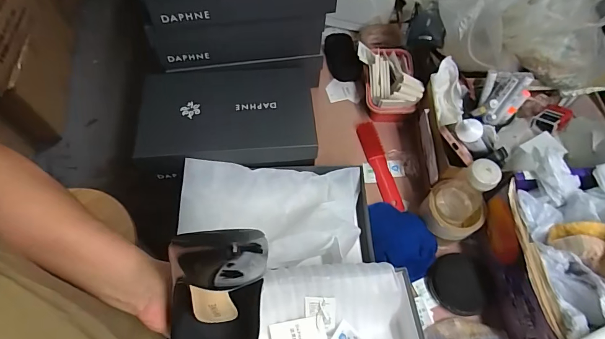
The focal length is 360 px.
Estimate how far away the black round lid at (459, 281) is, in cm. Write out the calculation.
Opposite edges: (456, 252), (456, 315)
Real size parallel to the image plane ≈ 9.7 cm
Size in the image = 315 - 252 = 63 px
Depth = focal length * real size / size in the image = 360 * 9.7 / 63 = 55.4 cm
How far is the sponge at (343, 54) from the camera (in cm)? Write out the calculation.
Opposite edges: (333, 33), (351, 81)
Real size parallel to the image plane ≈ 11.6 cm
Size in the image = sqrt((351 - 333)^2 + (81 - 33)^2) = 51 px
Depth = focal length * real size / size in the image = 360 * 11.6 / 51 = 81.9 cm
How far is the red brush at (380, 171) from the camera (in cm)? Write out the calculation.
Opposite edges: (364, 121), (396, 208)
Real size parallel to the image plane ≈ 17.7 cm
Size in the image = sqrt((396 - 364)^2 + (208 - 121)^2) = 93 px
Depth = focal length * real size / size in the image = 360 * 17.7 / 93 = 68.5 cm
